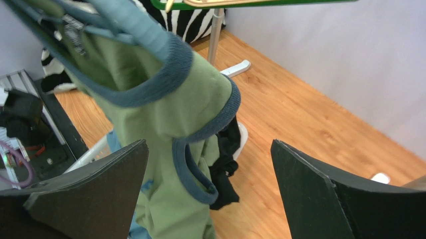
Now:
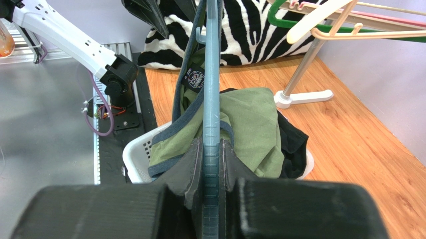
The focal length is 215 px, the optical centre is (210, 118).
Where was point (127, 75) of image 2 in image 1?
[30, 110]
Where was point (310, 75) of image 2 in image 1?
[226, 51]
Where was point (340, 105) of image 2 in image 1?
[259, 70]
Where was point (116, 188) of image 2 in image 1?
on the gripper
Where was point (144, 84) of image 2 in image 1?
[59, 111]
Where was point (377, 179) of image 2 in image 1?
[303, 125]
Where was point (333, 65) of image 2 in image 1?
[243, 36]
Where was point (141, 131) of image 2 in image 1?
[72, 162]
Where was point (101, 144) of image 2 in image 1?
hidden
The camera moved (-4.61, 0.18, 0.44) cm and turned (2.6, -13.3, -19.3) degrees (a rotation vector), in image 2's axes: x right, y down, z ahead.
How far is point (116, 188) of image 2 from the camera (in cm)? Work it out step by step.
Same point in image 1: it moves with the camera, so can't triangulate
Estimated depth ≈ 3.4 cm
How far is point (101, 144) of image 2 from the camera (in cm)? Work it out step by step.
Same point in image 1: hidden, so can't triangulate
Estimated depth ≈ 55.0 cm
